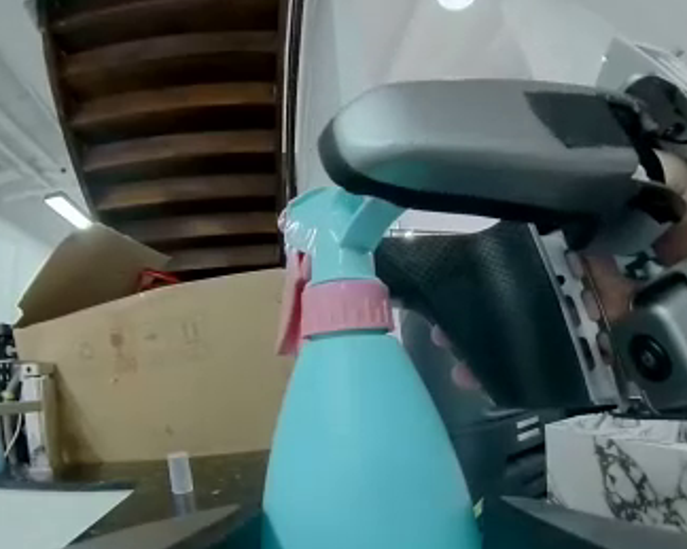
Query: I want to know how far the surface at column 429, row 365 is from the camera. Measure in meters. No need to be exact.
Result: The surface at column 429, row 365 sits about 0.92 m away.
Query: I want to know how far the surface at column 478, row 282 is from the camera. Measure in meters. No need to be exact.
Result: The surface at column 478, row 282 sits about 0.12 m away.
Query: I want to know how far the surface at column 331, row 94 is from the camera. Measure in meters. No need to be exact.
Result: The surface at column 331, row 94 sits about 1.08 m away.
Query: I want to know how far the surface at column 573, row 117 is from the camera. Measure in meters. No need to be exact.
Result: The surface at column 573, row 117 sits about 0.07 m away.
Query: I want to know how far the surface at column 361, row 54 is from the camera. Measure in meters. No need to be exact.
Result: The surface at column 361, row 54 sits about 1.02 m away.
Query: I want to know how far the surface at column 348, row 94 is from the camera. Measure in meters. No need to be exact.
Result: The surface at column 348, row 94 sits about 0.96 m away.
